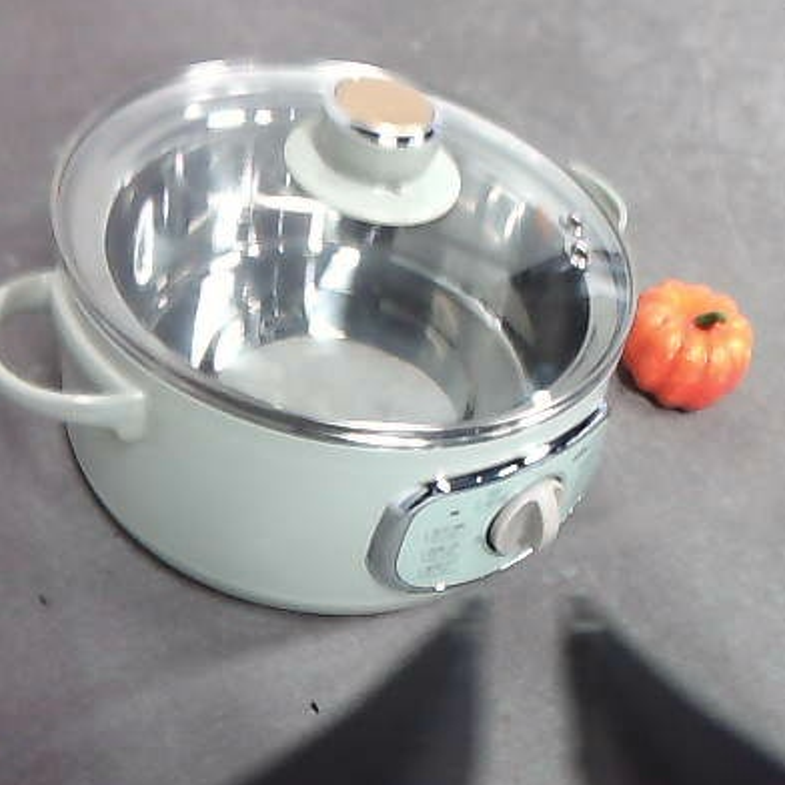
Tracing a straight line with your finger from the lid toward the knob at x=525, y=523, do you move left or right?
Answer:
right
Were the knob exchanged with an item placed at the very middle of the picture, in which direction, right or left, would the item be carried?
Answer:
right
Would packing the orange pumpkin away shrink the tally of items left of the gripper in the camera's view?
Answer:
no
Suppose a robot must pull the orange pumpkin, not push it, so it lines up with the image centre. Which side of the orange pumpkin should the gripper hold, left or right?
Answer:
left
Trimming the image from the top edge downward, which of the knob or the lid stays visible longer?
Answer:
the knob
A time-of-flight sensor at the camera times light round trips. Which gives the longer round trip: the orange pumpkin or the knob?
Answer:
the orange pumpkin
